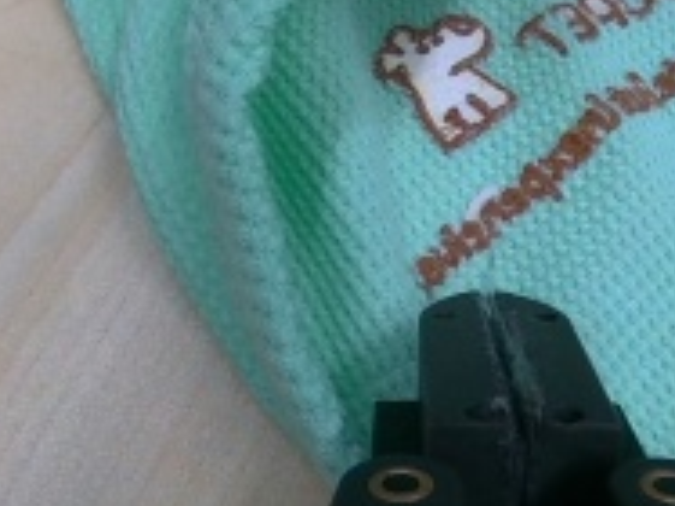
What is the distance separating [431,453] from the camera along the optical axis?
0.244ft

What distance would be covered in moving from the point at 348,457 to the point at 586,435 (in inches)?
1.17

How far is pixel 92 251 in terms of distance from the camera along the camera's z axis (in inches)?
4.77

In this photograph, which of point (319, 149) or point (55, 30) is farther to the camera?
point (55, 30)

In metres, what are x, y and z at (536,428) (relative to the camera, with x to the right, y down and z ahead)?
(0.019, 0.017, 0.073)

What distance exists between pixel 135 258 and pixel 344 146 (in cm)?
3.8

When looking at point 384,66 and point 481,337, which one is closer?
point 481,337

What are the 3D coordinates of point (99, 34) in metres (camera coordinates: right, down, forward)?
(-0.037, -0.034, 0.131)

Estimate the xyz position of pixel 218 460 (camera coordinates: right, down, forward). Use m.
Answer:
(-0.016, 0.029, 0.109)

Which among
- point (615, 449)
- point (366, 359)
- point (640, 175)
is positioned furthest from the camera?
point (640, 175)

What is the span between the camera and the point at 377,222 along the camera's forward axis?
0.10 metres

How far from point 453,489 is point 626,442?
0.02 meters

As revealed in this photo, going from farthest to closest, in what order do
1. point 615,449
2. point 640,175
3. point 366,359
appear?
1. point 640,175
2. point 366,359
3. point 615,449

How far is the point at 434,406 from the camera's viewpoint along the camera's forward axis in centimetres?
7.7

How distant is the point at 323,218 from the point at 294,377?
0.02m

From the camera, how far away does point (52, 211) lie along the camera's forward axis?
12.4 centimetres

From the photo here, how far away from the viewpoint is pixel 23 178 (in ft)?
0.41

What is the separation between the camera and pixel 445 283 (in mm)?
99

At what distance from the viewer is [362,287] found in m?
0.10

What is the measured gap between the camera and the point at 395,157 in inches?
4.19

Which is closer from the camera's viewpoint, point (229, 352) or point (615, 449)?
point (615, 449)

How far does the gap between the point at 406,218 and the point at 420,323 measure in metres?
0.02
